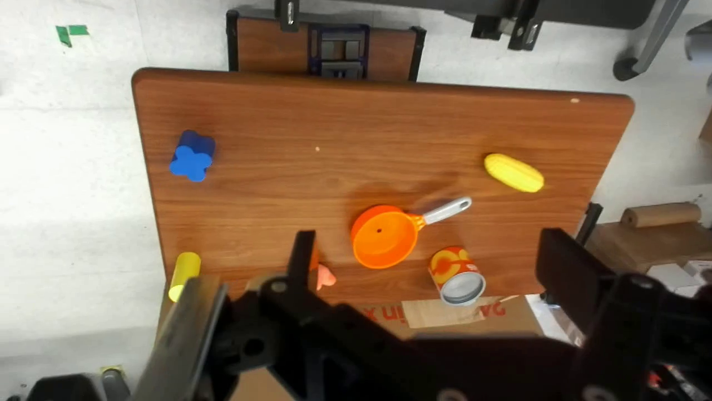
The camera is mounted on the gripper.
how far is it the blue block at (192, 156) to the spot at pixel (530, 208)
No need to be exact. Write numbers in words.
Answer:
Forty-five centimetres.
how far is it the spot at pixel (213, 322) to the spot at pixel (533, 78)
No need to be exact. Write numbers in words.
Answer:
One hundred thirty-two centimetres.
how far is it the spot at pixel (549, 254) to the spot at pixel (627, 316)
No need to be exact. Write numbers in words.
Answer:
Six centimetres.
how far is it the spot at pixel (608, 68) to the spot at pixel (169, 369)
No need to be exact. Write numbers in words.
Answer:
One hundred forty-eight centimetres.
